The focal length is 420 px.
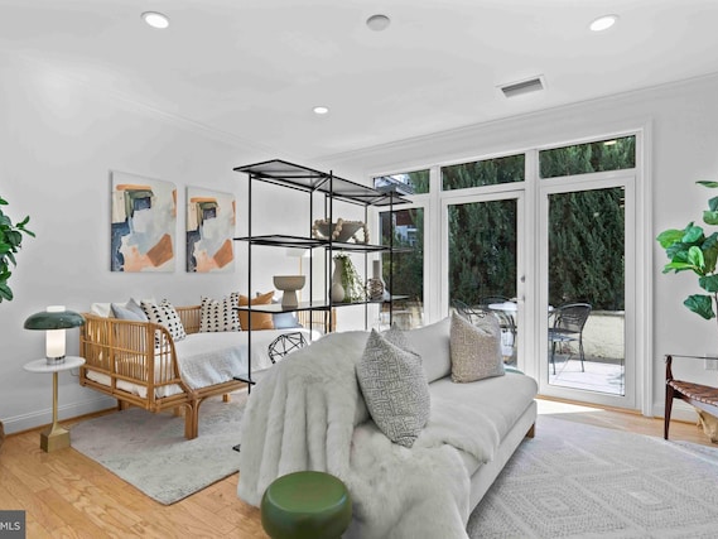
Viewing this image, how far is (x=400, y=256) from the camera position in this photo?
5.03 meters

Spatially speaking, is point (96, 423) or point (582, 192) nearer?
point (96, 423)

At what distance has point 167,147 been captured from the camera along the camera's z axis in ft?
12.9

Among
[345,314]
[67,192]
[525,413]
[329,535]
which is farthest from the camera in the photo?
[345,314]

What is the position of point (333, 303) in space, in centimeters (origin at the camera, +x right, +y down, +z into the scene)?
(-16, 22, 269)

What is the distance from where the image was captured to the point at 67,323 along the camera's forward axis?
2.56 metres

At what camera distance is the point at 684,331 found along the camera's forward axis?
3431 mm

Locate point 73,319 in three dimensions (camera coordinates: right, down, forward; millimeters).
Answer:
(-1816, 321, 2607)

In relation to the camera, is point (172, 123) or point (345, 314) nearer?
point (172, 123)

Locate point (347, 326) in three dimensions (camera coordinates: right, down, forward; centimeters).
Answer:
(-16, 76, 562)

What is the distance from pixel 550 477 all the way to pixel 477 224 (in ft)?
8.77

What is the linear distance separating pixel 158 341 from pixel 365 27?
8.23 feet

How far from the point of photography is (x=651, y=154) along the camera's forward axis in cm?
356

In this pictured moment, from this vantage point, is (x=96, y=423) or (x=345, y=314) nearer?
(x=96, y=423)

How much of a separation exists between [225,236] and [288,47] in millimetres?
2195

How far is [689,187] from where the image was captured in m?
3.43

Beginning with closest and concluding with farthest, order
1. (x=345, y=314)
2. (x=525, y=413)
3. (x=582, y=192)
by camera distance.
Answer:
1. (x=525, y=413)
2. (x=582, y=192)
3. (x=345, y=314)

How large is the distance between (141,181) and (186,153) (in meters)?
0.57

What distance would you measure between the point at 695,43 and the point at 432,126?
6.89 ft

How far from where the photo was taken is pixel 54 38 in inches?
105

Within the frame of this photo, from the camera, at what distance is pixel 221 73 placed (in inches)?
124

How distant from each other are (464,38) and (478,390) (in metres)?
2.23

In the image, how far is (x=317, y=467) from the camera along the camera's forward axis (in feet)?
5.53
